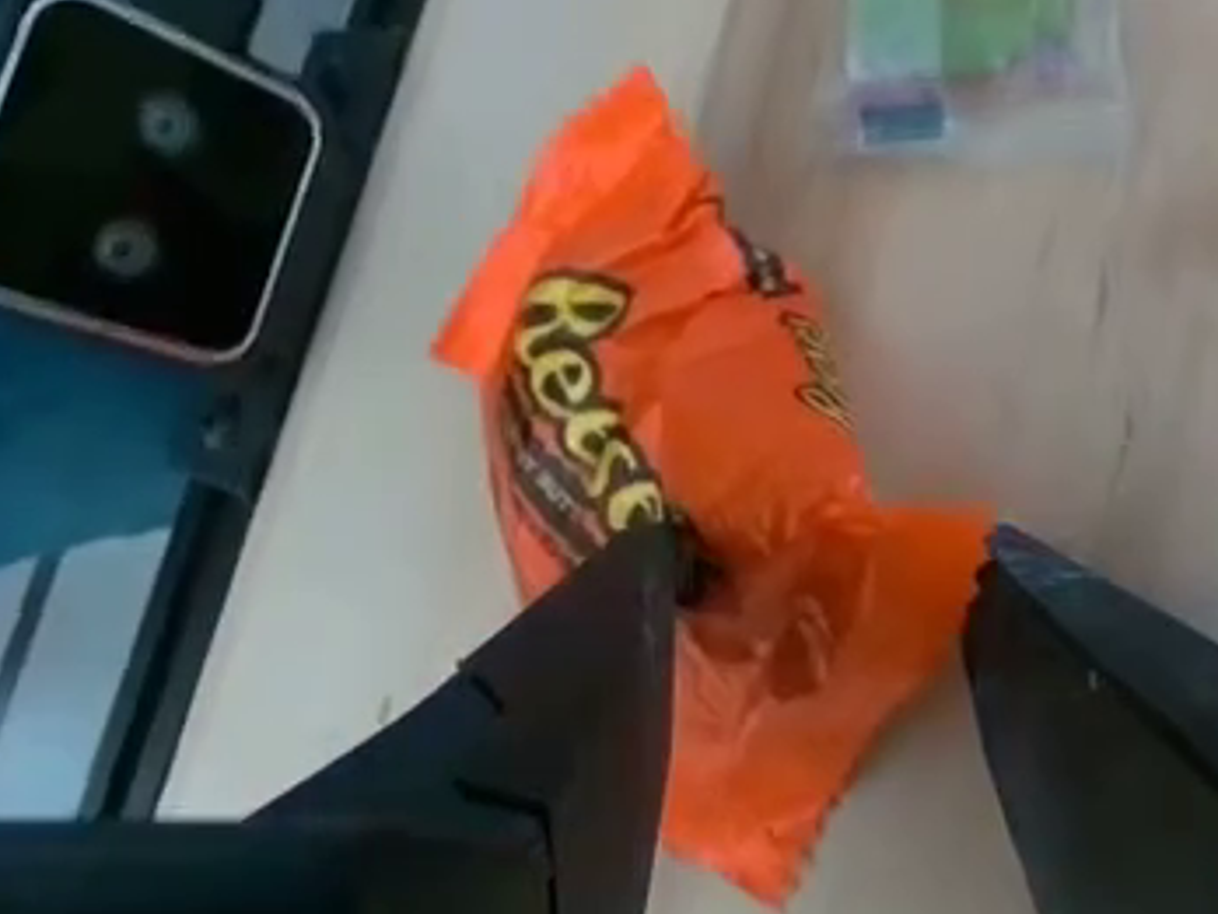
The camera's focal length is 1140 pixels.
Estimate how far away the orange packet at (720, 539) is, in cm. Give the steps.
Actual size ~ 6.4 cm
Opposite edges: (494, 244), (873, 739)
Size in pixels = sqrt((873 - 494)**2 + (739 - 244)**2) = 623 px
Depth = focal length * actual size / size in pixels = 1140 * 6.4 / 623 = 11.7 cm
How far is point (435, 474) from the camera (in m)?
0.157
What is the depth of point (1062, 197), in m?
0.117
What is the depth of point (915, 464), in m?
0.118
